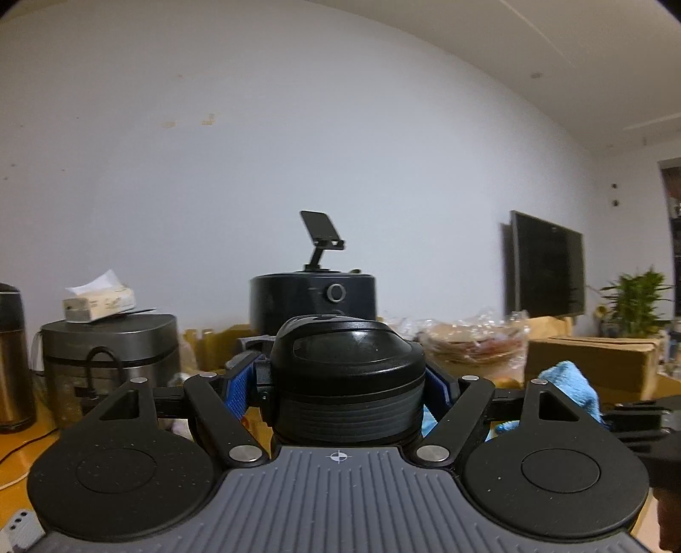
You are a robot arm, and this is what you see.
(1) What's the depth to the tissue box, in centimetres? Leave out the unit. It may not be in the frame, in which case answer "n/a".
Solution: 40.9
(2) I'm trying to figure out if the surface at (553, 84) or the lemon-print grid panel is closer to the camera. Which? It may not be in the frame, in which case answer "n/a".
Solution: n/a
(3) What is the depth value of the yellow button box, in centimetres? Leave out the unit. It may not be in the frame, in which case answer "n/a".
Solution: n/a
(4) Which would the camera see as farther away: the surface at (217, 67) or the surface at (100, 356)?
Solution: surface at (217, 67)
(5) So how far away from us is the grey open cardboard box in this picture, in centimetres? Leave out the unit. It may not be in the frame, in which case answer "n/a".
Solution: n/a
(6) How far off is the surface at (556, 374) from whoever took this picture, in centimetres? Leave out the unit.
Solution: 20.6
